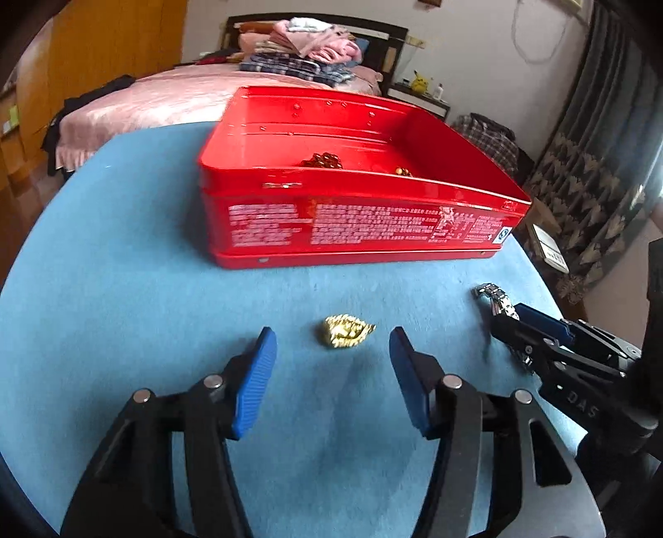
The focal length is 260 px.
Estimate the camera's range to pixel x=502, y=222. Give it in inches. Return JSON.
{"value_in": 6.6}

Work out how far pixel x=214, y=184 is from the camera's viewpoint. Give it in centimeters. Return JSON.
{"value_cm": 10.2}

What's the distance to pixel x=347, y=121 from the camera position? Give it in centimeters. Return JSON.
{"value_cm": 29.5}

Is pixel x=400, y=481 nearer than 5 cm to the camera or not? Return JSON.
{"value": false}

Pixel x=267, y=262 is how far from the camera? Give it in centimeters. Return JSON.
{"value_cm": 14.8}

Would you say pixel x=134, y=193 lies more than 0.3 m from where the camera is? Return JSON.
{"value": false}

